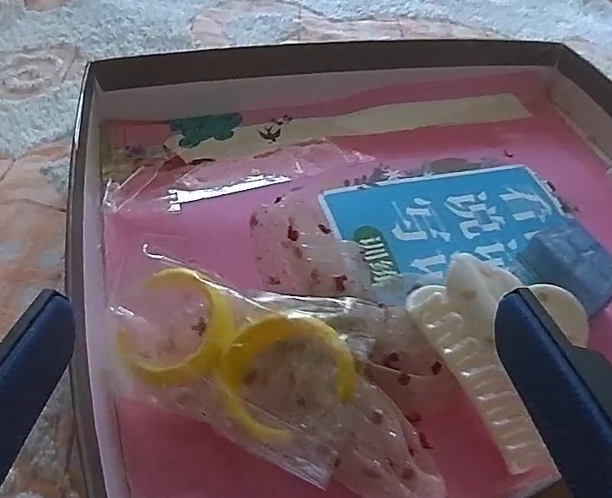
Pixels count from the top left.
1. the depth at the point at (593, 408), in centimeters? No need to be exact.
7 cm
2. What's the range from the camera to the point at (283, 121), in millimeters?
265 mm
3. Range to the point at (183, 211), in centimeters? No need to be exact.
22 cm
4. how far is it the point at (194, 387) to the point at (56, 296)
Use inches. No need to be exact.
2 in
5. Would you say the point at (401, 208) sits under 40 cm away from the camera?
Yes
